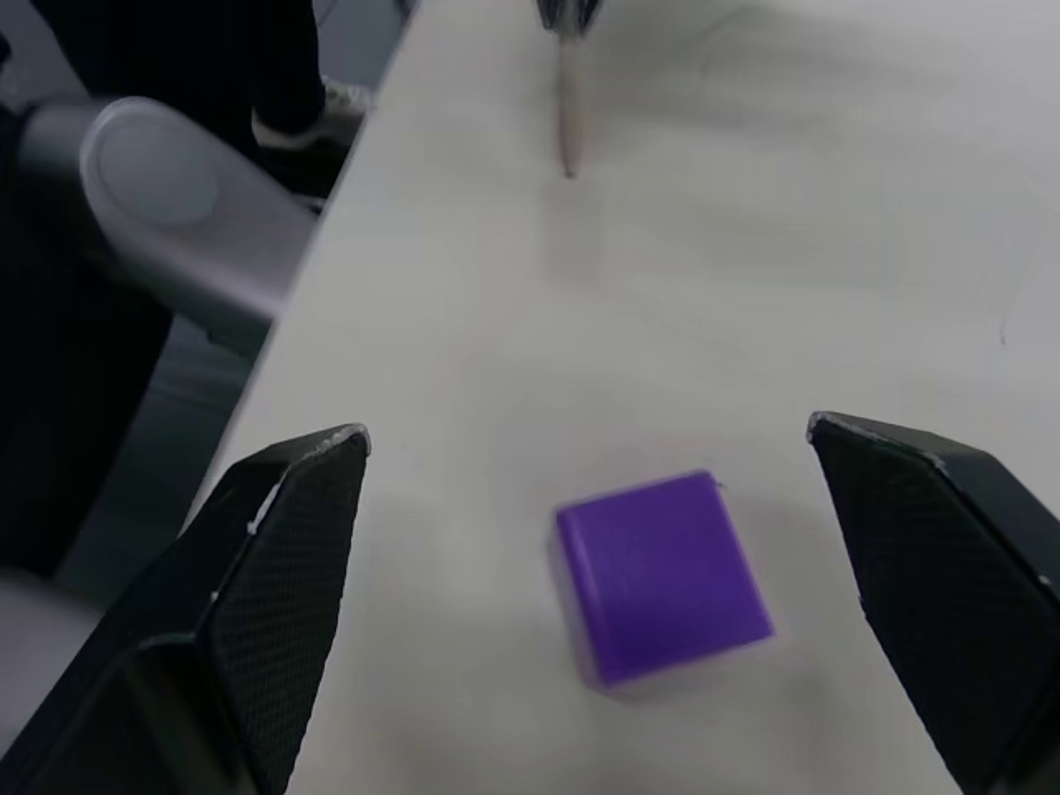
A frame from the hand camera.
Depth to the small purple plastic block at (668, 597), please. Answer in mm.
about 103 millimetres
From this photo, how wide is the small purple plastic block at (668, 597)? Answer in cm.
about 2.7 centimetres
